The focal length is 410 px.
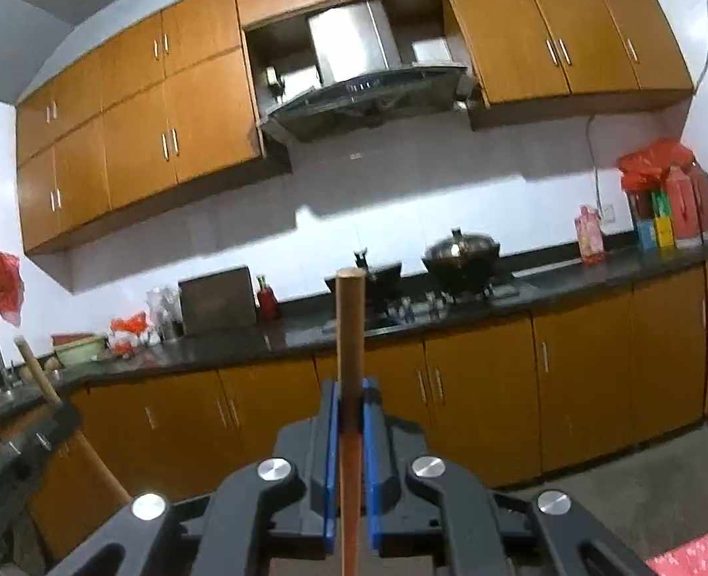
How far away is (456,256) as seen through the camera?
1.506 meters

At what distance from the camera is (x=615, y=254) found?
161.2 centimetres

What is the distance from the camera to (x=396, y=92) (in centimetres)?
145.8

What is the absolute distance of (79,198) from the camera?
1712mm

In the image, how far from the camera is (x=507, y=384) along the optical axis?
1.319 metres

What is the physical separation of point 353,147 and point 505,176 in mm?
744

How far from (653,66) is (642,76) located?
0.354 ft

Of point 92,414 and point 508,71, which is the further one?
point 92,414

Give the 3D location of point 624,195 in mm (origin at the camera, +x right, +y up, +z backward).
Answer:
(1374, 469, -1694)

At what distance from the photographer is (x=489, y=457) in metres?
1.364

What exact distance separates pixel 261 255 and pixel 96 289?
1.176 meters

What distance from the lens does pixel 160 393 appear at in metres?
1.510

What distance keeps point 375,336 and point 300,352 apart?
0.883 ft

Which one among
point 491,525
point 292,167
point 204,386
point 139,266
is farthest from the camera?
point 139,266

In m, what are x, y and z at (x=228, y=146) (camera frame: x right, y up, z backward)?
(-0.520, 0.589, -1.568)

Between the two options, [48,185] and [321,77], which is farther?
[48,185]

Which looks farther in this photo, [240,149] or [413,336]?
[240,149]

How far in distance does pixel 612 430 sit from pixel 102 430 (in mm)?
2241

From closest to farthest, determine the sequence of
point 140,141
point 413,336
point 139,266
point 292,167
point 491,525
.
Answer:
point 491,525
point 413,336
point 140,141
point 292,167
point 139,266

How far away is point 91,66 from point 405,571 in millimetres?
2690

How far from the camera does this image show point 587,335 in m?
1.259

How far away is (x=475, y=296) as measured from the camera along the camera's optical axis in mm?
1487

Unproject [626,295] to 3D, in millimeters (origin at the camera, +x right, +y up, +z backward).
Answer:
(974, -26, -1221)
